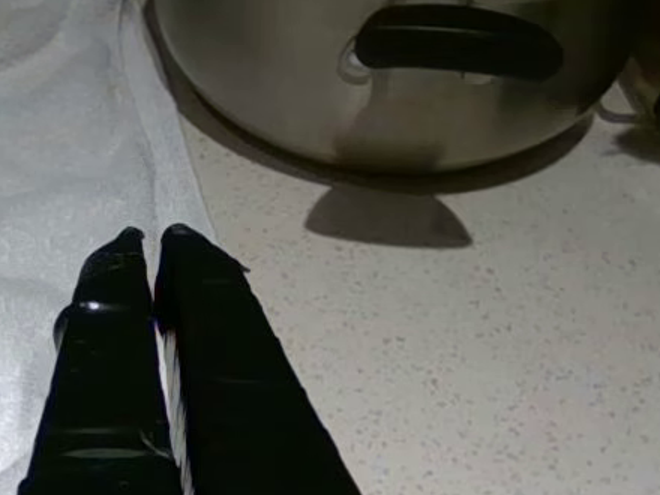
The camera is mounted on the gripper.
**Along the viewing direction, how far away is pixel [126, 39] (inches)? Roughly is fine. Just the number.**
21

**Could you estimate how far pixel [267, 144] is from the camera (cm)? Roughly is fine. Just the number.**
50

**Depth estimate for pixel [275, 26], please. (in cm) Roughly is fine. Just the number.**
43

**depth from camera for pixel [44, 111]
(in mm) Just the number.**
482

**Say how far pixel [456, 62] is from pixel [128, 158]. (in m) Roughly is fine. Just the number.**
0.17

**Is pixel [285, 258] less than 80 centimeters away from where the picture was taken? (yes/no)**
Yes

